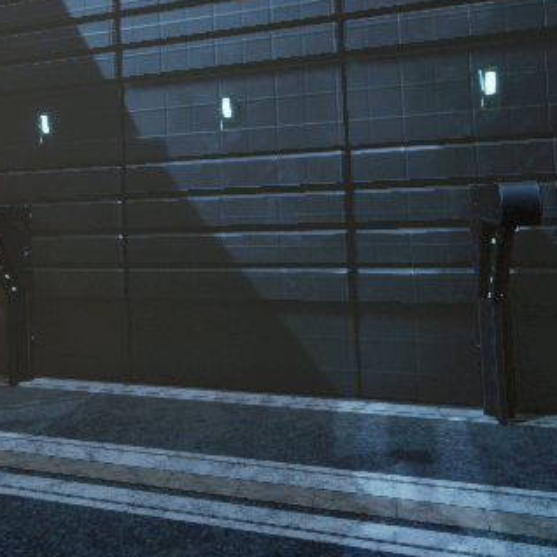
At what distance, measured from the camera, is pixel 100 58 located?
14.2m

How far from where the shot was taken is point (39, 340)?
15969 mm

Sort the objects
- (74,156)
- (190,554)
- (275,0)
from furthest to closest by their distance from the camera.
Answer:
(74,156) > (275,0) > (190,554)

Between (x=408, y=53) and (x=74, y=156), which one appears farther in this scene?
(x=74, y=156)

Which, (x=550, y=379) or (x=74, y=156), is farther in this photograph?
(x=74, y=156)

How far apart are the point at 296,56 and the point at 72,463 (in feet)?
33.5

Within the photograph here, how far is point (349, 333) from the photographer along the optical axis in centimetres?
1433

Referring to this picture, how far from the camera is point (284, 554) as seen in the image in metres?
8.49

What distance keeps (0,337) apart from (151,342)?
4.85 m

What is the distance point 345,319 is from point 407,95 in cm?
555

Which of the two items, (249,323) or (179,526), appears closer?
(179,526)

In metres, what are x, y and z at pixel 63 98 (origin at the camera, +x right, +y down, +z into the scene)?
(-6.17, -5.14, 14.82)

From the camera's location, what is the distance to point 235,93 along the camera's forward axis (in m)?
13.9

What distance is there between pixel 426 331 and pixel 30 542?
925 centimetres

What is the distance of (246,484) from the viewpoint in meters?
10.3

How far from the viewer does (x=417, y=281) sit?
537 inches

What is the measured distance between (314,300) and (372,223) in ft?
7.61

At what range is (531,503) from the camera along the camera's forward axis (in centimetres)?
1001

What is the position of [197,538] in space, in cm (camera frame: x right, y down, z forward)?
(-125, 362, 875)

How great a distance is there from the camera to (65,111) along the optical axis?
1486 centimetres

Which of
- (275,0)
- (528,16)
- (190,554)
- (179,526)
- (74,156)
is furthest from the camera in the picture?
(74,156)

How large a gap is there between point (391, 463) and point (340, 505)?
185 centimetres

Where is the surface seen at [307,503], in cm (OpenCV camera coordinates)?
(35, 341, 975)
